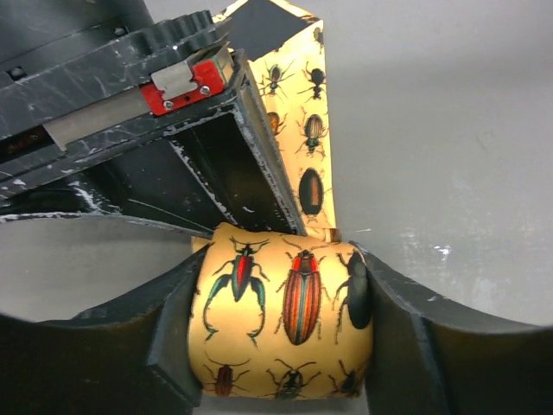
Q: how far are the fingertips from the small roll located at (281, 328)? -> 5.2 cm
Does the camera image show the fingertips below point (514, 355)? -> no
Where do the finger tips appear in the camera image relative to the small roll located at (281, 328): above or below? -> above
